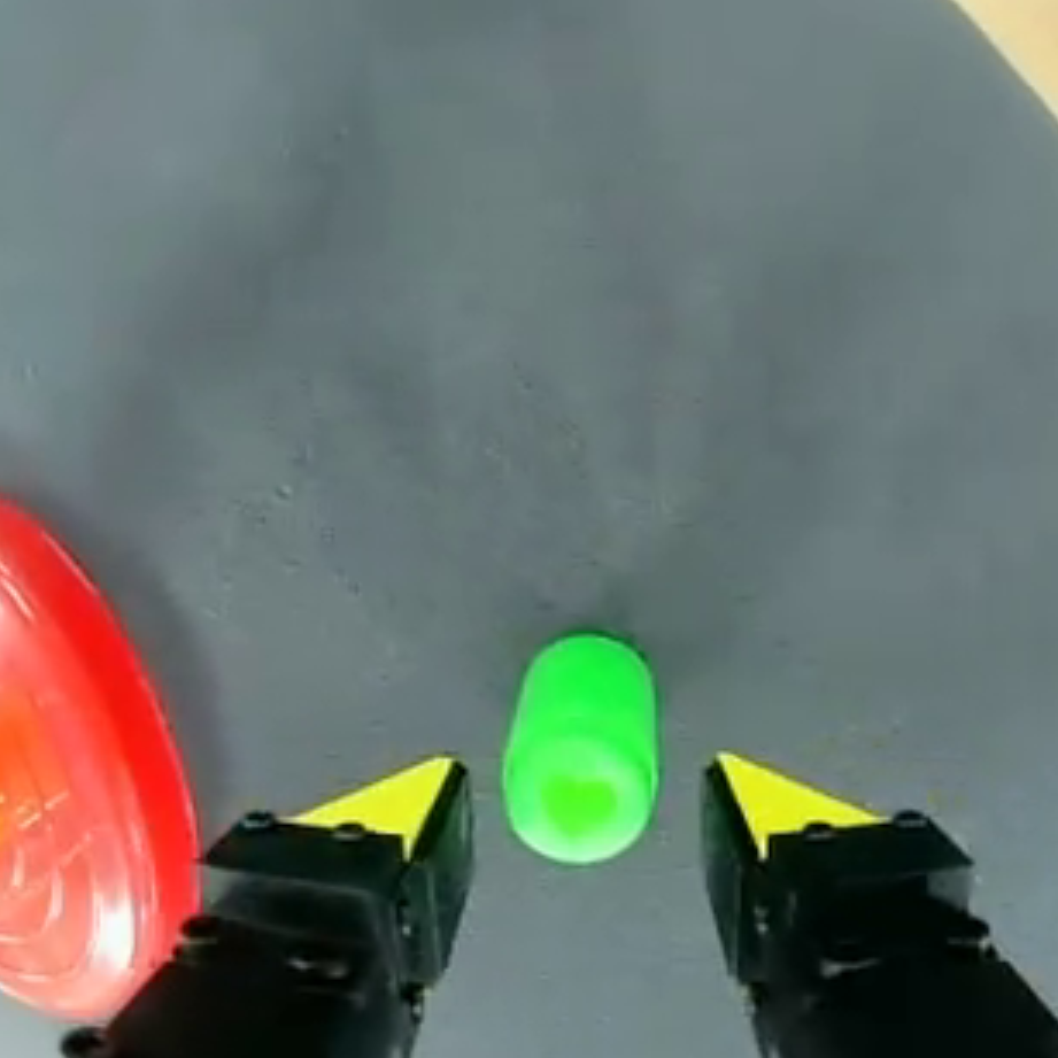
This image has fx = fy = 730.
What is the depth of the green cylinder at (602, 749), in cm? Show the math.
Actual size ≈ 2.4 cm
Edges: (508, 749), (656, 749)
Apparent size = 656 - 508 = 148 px
Distance from the camera = focal length · actual size / apparent size = 730 · 2.4 / 148 = 11.8 cm
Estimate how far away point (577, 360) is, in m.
0.150
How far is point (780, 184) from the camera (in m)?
0.147
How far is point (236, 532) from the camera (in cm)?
15.5
